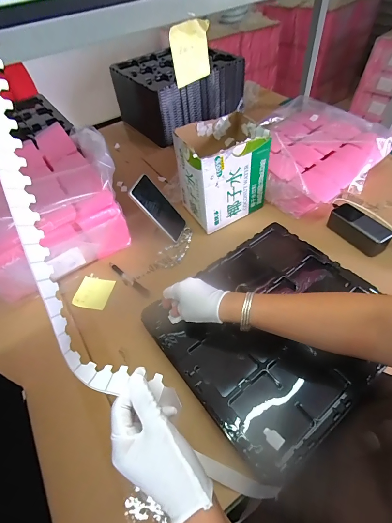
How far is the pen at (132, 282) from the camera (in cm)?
64.2
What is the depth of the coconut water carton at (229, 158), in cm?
69.5
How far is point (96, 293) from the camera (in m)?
0.628
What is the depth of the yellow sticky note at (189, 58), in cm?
43.2
